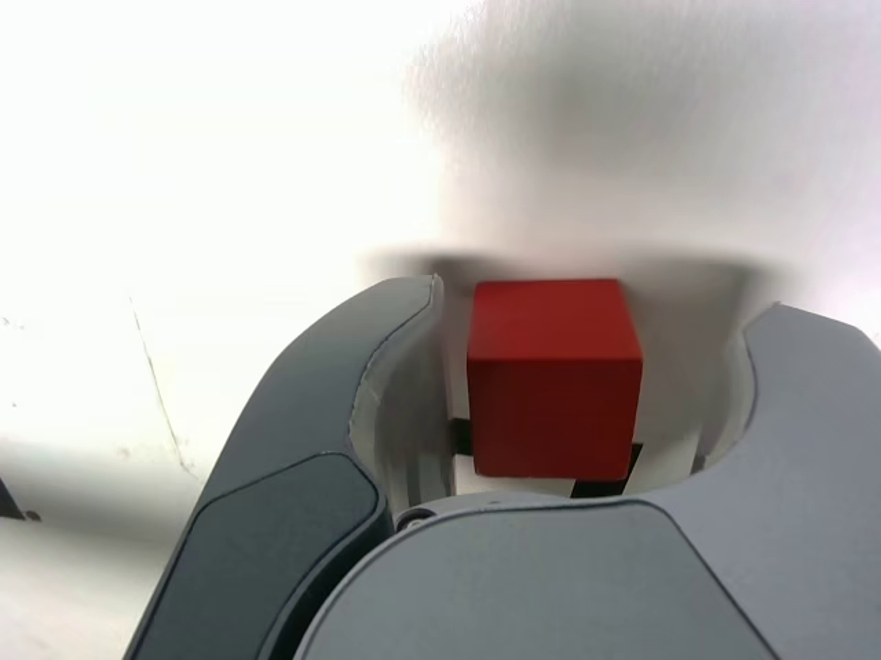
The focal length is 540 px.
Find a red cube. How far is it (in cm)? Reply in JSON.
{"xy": [555, 356], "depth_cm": 12.0}
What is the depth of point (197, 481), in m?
0.228
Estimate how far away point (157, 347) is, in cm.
18.8
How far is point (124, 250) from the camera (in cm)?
16.8
